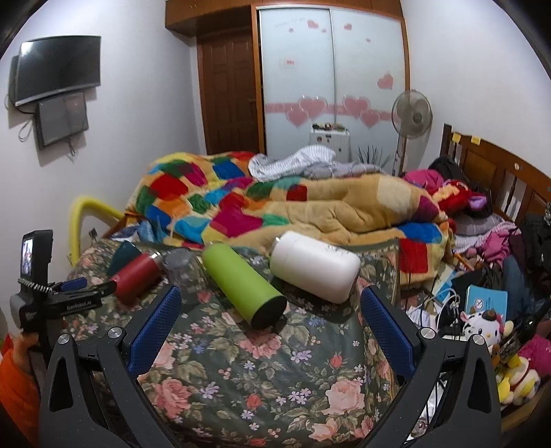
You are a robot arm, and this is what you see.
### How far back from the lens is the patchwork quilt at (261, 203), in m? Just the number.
0.793

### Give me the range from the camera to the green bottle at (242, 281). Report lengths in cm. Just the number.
30.5

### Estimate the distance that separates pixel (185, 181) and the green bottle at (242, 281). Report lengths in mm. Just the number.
702

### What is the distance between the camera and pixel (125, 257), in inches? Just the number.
14.4

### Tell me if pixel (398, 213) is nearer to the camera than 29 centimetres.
No.

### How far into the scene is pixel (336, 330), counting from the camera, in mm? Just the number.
282

